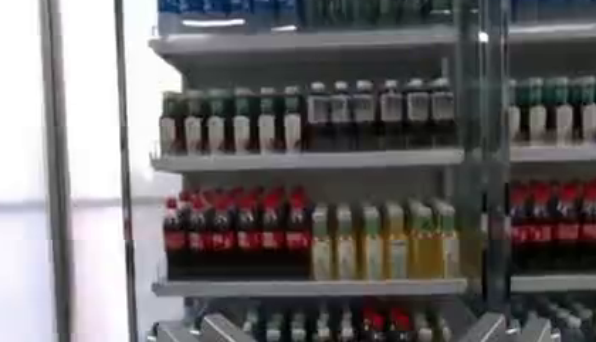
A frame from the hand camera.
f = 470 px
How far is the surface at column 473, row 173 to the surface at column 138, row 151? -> Roughly 0.93 m
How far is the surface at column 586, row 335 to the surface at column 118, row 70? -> Roughly 1.50 m
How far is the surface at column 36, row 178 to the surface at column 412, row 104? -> Roughly 1.62 m
